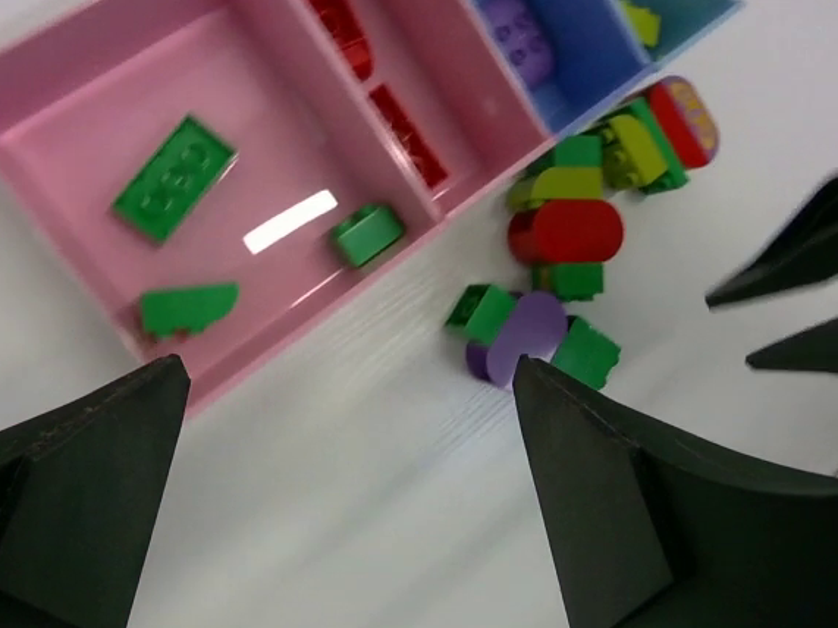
If you cut the photo vertically between the green block near (187, 165) and the green brick near (589, 355), would the green brick near (589, 355) be on the right-hand piece? yes
Tracing a straight line with your finger from the green brick near (589, 355) toward the lime-green lego near (187, 310), do you move right or left? left
Would the part of the wide pink container near (216, 38) be in the half of this photo touching the neighbouring image if the neighbour went on the right? no
Should a person facing the camera turn right to look at the green block near (187, 165)? yes
